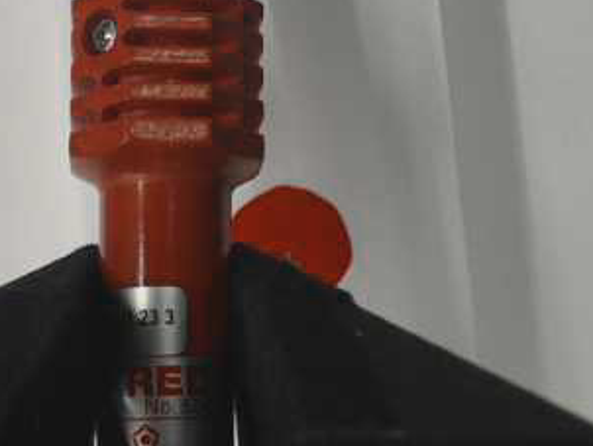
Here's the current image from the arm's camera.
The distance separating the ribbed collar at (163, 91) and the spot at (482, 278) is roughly 91 millimetres.
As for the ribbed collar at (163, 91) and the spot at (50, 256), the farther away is the spot at (50, 256).
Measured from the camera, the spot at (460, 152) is 220 millimetres away.
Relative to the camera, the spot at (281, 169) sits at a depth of 197 millimetres.
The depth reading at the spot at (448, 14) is 219 millimetres.
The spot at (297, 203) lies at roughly 198 millimetres from the camera.
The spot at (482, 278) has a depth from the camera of 223 millimetres.
